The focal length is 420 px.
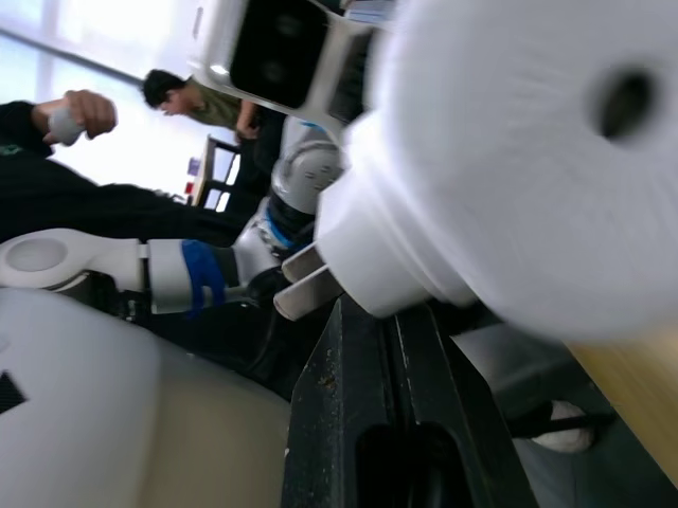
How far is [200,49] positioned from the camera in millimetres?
146

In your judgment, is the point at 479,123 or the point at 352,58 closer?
the point at 479,123

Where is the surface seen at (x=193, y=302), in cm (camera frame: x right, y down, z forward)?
(-12.3, 3.8, 34.4)

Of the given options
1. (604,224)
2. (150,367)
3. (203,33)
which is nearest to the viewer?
(604,224)

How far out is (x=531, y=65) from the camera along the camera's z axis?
55 millimetres

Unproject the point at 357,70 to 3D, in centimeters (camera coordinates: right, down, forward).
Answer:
(0.7, -7.6, 16.6)

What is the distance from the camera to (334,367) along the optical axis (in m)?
0.07

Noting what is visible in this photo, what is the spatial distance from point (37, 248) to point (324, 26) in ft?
0.92

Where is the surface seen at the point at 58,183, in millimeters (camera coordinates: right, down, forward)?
(-587, -155, 844)

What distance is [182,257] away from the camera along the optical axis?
345mm

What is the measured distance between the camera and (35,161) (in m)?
0.85

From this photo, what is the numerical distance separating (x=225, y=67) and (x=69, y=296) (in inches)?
9.17

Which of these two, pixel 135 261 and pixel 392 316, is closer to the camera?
pixel 392 316

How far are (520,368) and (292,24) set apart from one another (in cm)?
49.0

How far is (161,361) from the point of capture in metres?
0.27

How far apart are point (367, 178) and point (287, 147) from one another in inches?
9.33

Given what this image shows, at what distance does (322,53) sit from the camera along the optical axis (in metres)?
0.16

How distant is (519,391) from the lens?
507mm

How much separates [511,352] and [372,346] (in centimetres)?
52.2

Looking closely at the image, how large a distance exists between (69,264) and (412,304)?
317mm

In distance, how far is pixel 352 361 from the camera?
0.07 meters

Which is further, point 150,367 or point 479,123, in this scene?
point 150,367

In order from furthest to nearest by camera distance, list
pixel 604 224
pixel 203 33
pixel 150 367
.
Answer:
1. pixel 150 367
2. pixel 203 33
3. pixel 604 224
